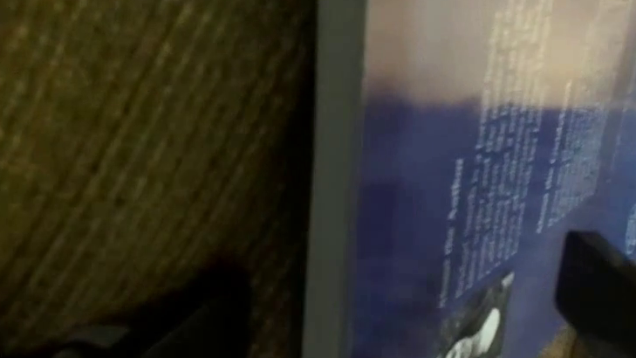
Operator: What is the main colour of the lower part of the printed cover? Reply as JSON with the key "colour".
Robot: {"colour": "blue"}
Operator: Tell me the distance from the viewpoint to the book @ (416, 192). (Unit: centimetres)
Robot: 14.1 centimeters
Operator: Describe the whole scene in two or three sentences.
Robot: A book-like item with a glossy cover fills the right side of the view, with rows of pale text turned sideways and a small picture near the bottom. To its left is a dim, brownish surface with a ribbed, woven look. Dark shapes, probably the gripper's fingers, show at the lower left and the right edge, and the image is blurry.
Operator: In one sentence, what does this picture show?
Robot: It is a blurry close-up of what looks like a book with printed text on its cover, lying on a brownish ribbed surface.
